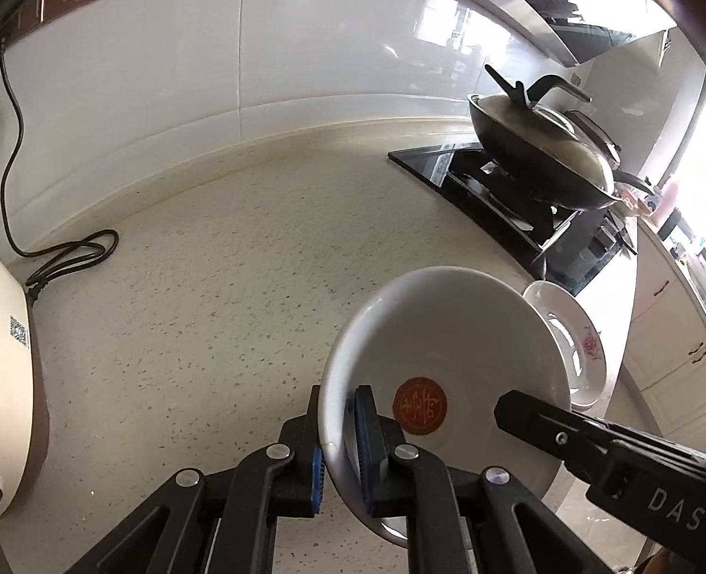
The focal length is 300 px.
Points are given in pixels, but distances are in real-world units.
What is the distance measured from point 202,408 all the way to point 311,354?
97 mm

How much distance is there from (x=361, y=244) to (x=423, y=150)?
0.301 metres

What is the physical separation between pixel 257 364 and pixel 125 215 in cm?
28.0

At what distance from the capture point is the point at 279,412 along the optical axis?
0.646 feet

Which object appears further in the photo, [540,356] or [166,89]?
[166,89]

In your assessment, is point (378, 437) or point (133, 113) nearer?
point (378, 437)

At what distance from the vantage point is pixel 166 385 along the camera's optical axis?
7.44 inches

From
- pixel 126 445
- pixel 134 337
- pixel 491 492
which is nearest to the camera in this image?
pixel 491 492

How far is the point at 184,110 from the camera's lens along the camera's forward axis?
0.277 m

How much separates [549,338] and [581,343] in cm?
22.5

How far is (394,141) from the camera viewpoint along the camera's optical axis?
51.8 centimetres

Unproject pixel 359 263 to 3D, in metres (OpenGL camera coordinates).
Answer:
(0.006, 0.024, -0.301)

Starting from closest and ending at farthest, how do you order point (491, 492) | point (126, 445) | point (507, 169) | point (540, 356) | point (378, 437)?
point (491, 492) < point (378, 437) < point (540, 356) < point (126, 445) < point (507, 169)

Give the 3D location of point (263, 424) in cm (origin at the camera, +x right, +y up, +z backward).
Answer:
(-6.4, -9.7, -18.9)

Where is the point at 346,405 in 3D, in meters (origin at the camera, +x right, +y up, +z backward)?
(-0.002, -0.042, -0.100)

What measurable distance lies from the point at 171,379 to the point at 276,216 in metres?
0.209

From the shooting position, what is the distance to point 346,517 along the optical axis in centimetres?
15.7

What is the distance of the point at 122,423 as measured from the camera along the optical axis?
0.159 metres

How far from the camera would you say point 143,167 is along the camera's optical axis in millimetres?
283

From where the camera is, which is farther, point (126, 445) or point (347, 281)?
point (347, 281)

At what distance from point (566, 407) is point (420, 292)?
0.096 meters

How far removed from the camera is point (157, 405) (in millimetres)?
178

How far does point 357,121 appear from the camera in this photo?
466 mm
